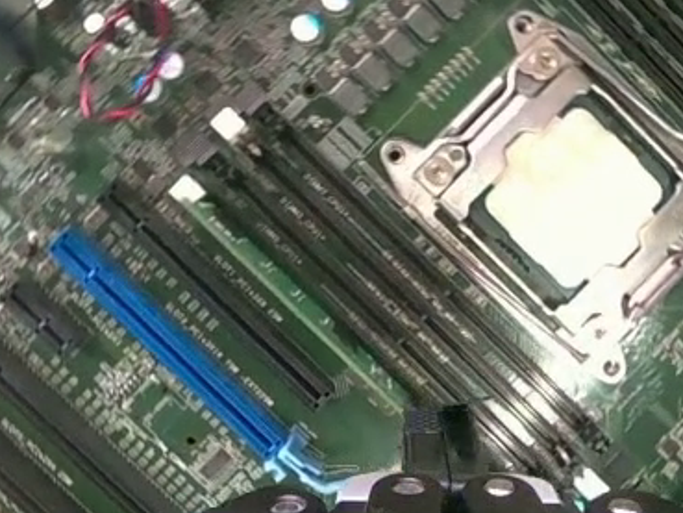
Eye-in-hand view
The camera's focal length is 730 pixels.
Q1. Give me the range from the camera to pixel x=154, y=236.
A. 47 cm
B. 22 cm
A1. B

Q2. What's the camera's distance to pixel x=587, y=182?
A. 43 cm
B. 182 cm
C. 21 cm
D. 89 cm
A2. C

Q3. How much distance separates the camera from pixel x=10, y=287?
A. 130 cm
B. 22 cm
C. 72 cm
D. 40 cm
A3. B

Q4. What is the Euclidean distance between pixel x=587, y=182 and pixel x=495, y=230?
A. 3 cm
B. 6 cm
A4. A

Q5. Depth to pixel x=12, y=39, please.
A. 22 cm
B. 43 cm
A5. A

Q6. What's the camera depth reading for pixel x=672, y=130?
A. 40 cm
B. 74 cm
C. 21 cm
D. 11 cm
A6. C

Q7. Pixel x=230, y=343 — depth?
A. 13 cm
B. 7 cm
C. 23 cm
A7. C

